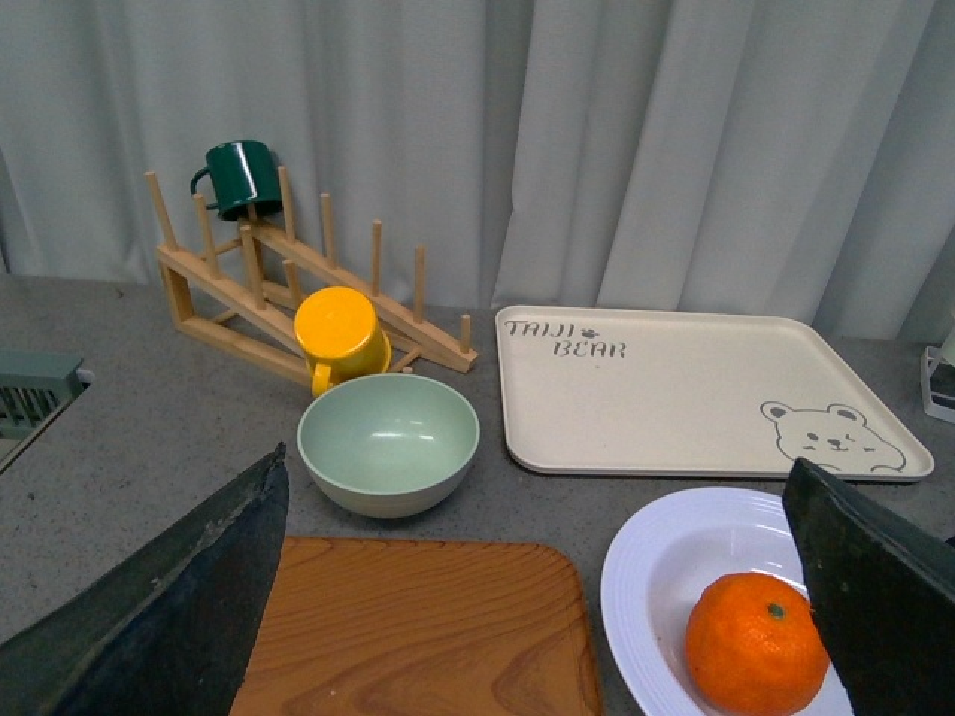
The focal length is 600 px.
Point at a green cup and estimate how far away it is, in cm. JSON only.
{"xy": [240, 178], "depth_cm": 62.6}
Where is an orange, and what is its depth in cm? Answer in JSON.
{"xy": [754, 646], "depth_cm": 31.0}
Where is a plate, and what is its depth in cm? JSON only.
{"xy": [657, 573], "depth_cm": 39.4}
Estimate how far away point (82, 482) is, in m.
0.459
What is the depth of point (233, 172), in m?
0.625
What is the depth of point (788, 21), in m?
0.553
